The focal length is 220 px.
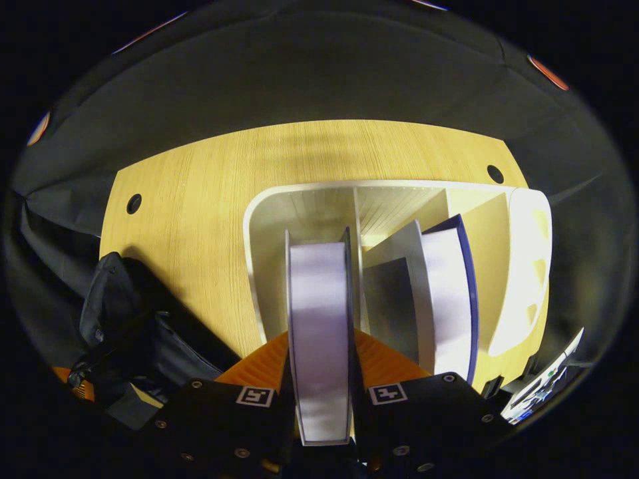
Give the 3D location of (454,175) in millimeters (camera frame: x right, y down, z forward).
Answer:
(271, -147, 356)

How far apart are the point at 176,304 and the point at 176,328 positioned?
61 mm

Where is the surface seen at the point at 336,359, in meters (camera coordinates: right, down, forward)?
(0.010, 0.078, 0.106)

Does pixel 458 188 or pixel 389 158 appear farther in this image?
pixel 389 158

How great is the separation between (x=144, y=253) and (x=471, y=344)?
0.516 metres

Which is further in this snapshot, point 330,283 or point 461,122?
point 461,122

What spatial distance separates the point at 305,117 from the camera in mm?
363

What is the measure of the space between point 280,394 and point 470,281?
11.9 cm

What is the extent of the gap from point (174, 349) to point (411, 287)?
1.212ft

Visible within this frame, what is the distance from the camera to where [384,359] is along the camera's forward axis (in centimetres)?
9.7

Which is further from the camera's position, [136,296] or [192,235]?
[192,235]

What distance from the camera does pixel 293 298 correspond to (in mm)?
120

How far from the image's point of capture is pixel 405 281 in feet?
0.449

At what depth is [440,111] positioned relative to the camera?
0.313 metres

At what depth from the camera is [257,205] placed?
150mm

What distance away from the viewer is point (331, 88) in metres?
0.270

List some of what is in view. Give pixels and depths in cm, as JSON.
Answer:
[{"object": "white-edged book", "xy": [319, 332], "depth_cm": 11.3}, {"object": "cream plastic bookshelf", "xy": [267, 265], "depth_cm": 19.3}]

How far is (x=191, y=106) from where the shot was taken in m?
0.246
